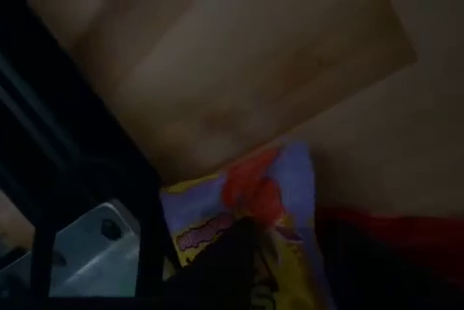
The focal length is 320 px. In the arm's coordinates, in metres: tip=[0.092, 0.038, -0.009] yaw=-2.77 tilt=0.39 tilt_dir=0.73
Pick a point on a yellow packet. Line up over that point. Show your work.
Yellow packet: at (275, 259)
Going straight down, the gripper lands at: (292, 234)
Offset right in the image: about -0.001 m
Offset up in the image: about 0.000 m
Image right, in the arm's axes = (cos(yaw), sin(yaw)) = (cos(-2.77), sin(-2.77)) = (-0.932, -0.363)
Image up, in the arm's axes = (-sin(yaw), cos(yaw)) = (0.363, -0.932)
Move = offset right * image right + offset up * image up = -0.001 * (-0.932, -0.363) + 0.000 * (0.363, -0.932) = (0.001, 0.000) m
New position = tip + move = (0.092, 0.038) + (0.001, 0.000) = (0.093, 0.038) m
Length of the move = sqrt(0.001^2 + 0.000^2) = 0.001 m
Lined up before moving (within 0.02 m)? 0.001 < 0.02, so yes
